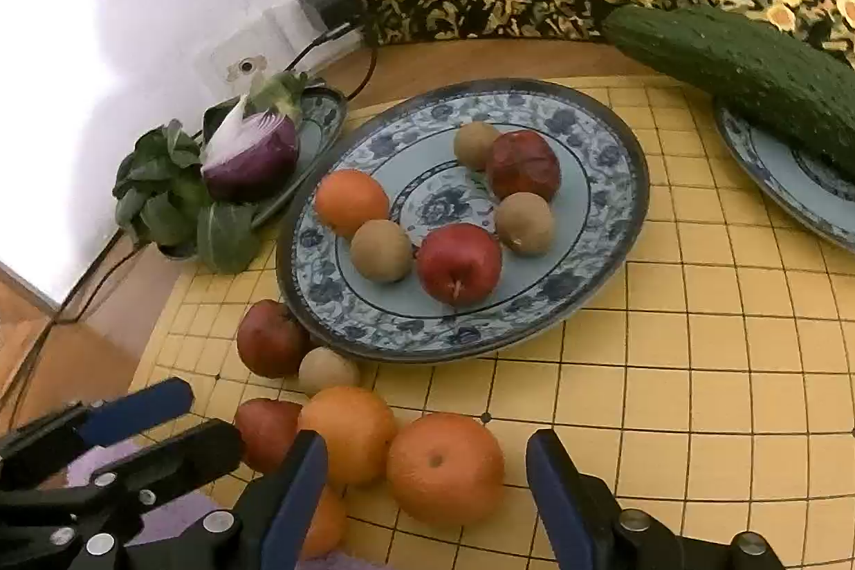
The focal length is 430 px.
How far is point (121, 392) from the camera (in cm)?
23.8
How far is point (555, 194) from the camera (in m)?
0.166
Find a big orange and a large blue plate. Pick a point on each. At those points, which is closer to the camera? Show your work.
Big orange: at (444, 466), depth ≈ 11.1 cm
Large blue plate: at (606, 140), depth ≈ 17.2 cm
Comparison: 11.1 < 17.2
Closer to the camera: big orange
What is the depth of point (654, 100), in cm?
19.5
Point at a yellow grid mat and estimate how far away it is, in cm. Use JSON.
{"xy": [737, 389], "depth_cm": 11.7}
